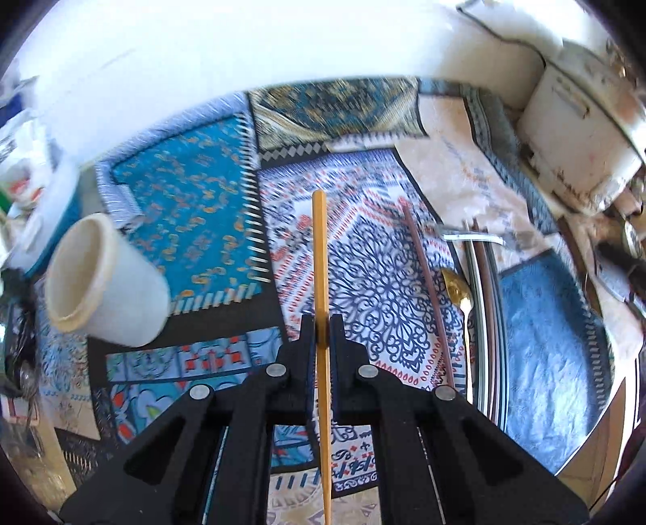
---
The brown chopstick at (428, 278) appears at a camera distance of 205 millimetres.
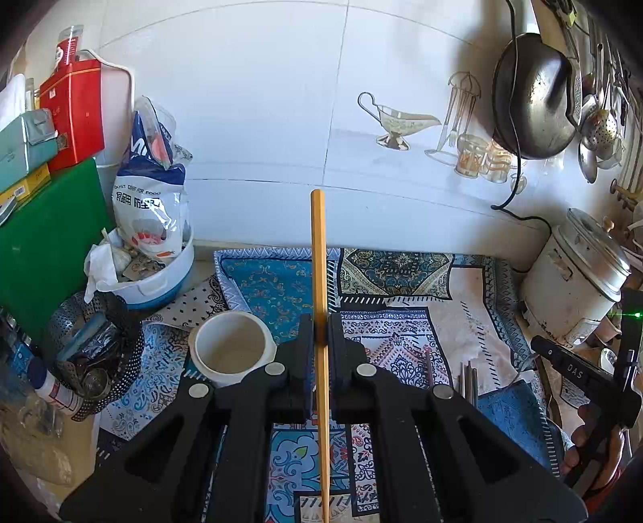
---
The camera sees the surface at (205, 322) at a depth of 255 millimetres.
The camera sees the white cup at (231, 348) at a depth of 288 millimetres.
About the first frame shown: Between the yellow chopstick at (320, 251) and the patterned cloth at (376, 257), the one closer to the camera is the yellow chopstick.
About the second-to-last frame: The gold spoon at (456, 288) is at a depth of 201 millimetres.
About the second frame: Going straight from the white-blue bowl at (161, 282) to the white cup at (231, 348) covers 133 millimetres.
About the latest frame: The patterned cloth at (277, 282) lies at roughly 449 millimetres from the camera.
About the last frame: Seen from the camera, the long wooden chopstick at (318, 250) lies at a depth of 127 millimetres.
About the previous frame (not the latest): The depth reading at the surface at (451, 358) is 180 millimetres.
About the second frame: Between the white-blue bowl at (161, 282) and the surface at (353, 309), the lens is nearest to the white-blue bowl at (161, 282).
